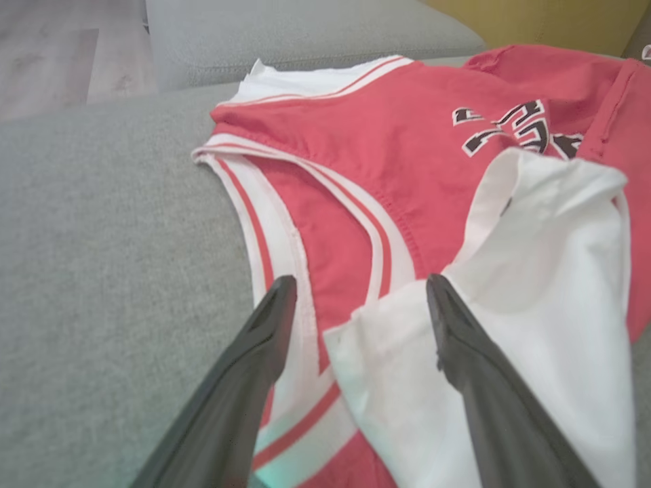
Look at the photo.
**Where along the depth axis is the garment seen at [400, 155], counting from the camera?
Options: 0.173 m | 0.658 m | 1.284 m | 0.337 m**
0.173 m

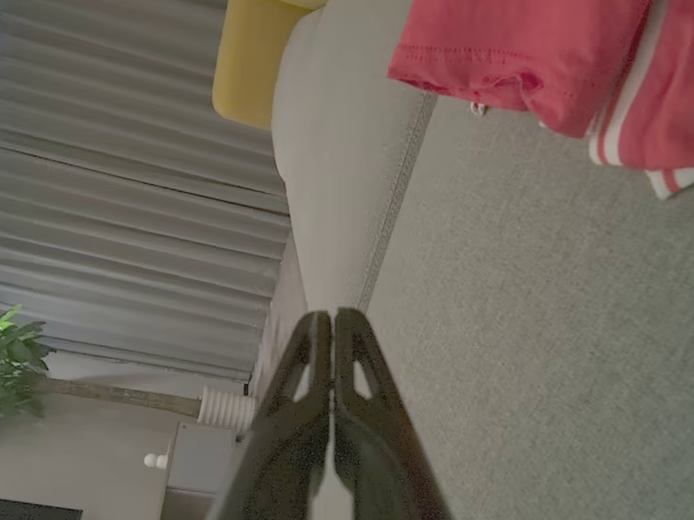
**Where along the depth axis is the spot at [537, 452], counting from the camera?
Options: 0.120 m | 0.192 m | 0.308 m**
0.192 m

